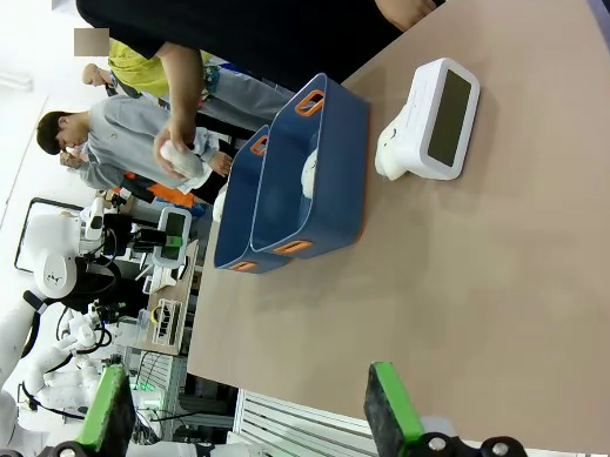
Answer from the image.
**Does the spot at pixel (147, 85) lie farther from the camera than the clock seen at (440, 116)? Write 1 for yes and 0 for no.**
1

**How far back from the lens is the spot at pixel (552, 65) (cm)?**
The camera is 38.6 centimetres from the spot at pixel (552, 65).

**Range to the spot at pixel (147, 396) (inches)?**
81.6 inches or so.

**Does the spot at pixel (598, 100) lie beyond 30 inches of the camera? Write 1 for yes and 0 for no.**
0

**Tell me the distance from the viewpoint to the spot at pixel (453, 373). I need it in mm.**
Approximately 405 millimetres.

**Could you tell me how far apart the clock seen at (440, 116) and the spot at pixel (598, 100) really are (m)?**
Best guess: 0.180 metres.

